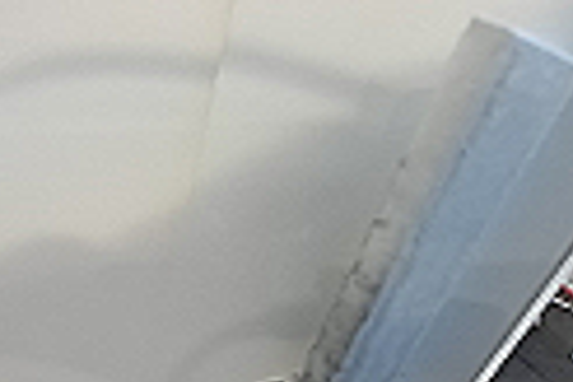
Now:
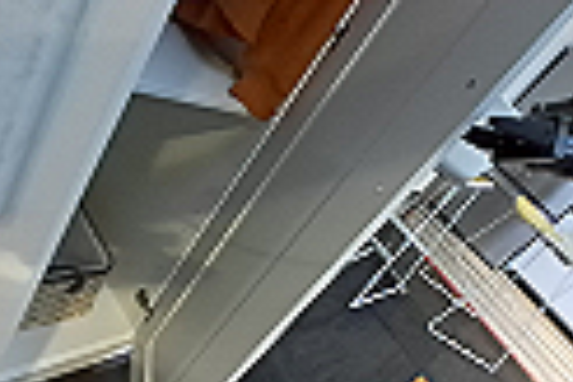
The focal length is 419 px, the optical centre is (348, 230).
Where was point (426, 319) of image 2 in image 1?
[571, 349]
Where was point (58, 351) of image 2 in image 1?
out of view
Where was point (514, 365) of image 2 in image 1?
out of view
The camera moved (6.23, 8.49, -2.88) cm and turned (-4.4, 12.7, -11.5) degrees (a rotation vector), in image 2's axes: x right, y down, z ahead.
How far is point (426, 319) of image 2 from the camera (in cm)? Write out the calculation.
Same point in image 1: (571, 349)
Lens distortion: small
Without the rotation = (571, 349) rotated by (4.4, -12.7, 11.5) degrees = (439, 336)
Parallax in y = 336 - 319 = 17 px
Pixels from centre = 336 - 230 = 106 px
Depth = (focal length · move down - pixels from centre · move ahead) / parallax = (419 · 8.49 - 106 · (-2.88)) / 17 = (3557.31 - (-305.28)) / 17 = 3862.59 / 17 = 227.2 cm
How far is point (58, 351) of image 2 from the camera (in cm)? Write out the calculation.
Same point in image 1: out of view, so can't triangulate
Estimated depth ≈ 89.4 cm
